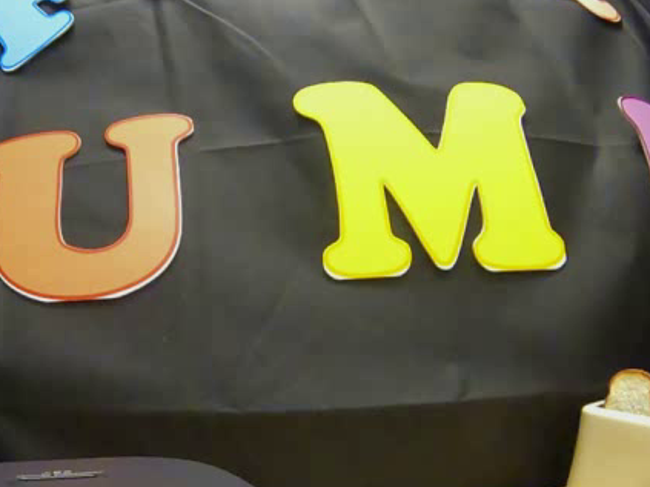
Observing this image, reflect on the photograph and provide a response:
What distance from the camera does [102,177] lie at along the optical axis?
592 millimetres

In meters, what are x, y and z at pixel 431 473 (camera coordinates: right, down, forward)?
(0.164, 0.305, 0.559)

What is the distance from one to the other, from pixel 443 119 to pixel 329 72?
0.163 m

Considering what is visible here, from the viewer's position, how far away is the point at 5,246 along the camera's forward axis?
0.534 metres

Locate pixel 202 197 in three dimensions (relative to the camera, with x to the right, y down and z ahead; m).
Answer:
(-0.150, -0.066, 0.598)

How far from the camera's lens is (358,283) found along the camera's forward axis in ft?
1.937

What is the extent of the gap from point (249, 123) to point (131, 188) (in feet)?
0.610

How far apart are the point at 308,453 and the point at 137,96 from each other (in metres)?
0.585

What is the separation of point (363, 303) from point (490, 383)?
0.667ft

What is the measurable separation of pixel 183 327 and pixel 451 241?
0.354 meters

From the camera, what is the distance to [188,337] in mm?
543

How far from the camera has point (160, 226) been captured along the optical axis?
57.8 cm

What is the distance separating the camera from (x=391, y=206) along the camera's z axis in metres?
0.610

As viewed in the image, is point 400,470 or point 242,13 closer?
point 400,470

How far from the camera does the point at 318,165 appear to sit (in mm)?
617

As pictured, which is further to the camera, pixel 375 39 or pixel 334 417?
pixel 375 39

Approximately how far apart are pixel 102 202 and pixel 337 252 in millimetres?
305

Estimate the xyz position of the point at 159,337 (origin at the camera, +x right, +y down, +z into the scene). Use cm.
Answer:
(-19.4, 12.5, 53.6)

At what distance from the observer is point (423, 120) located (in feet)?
2.070

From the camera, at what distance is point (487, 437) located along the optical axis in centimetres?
57.3
